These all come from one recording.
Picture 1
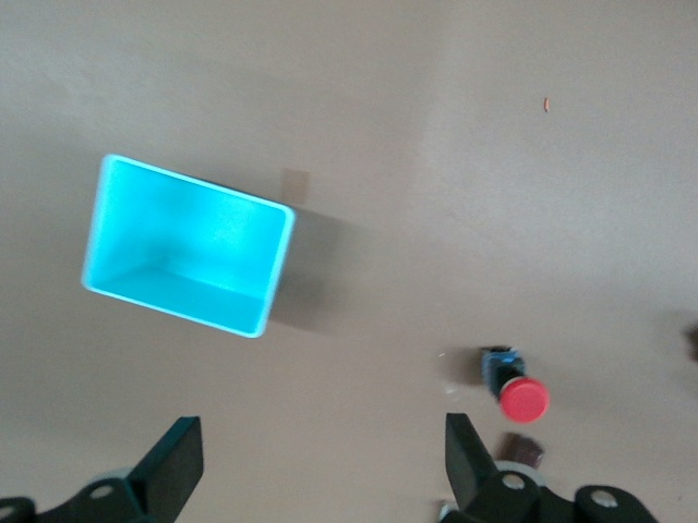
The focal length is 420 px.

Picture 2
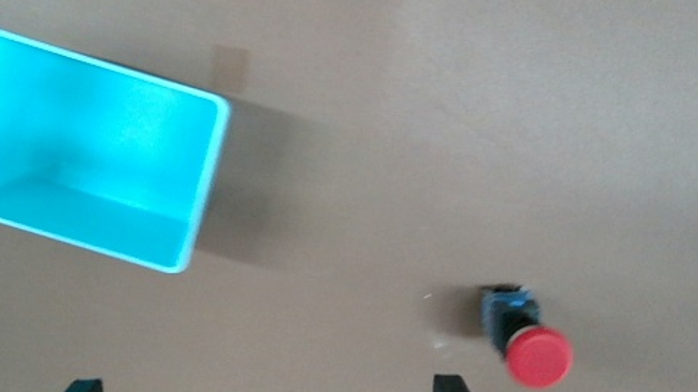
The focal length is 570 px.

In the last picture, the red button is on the right.
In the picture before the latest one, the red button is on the right.
